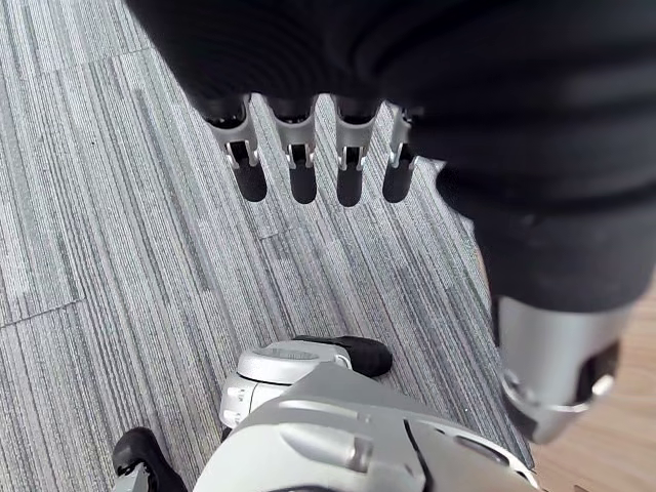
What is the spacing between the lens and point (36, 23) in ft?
2.106

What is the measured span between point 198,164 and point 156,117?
5.22 inches

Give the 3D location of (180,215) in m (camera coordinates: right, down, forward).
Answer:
(-0.301, -0.076, 0.601)

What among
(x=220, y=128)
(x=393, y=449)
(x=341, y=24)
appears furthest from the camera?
(x=393, y=449)

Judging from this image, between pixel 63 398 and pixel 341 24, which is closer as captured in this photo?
pixel 341 24

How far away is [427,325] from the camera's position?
62.0cm

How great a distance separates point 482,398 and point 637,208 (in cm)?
67.0

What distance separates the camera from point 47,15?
64.9 cm

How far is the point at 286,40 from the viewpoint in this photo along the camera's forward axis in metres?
0.057

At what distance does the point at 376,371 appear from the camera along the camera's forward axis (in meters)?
0.573

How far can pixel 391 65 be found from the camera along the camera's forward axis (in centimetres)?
5.1

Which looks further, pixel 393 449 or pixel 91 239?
pixel 91 239

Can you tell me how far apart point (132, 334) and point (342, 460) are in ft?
1.788

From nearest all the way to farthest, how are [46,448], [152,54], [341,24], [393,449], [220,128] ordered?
[341,24] < [220,128] < [393,449] < [46,448] < [152,54]

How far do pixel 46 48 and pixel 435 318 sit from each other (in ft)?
3.181

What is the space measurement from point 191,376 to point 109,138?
48.5 cm

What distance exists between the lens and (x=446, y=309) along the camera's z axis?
63.2 cm

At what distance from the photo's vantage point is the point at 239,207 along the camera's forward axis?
62.0cm

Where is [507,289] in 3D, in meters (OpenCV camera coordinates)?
(0.036, 0.007, 0.066)

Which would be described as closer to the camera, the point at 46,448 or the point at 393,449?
the point at 393,449

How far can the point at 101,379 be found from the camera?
525 millimetres

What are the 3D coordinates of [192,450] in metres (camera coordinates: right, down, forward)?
(-0.242, 0.327, 0.521)

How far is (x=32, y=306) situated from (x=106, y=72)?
48.0cm
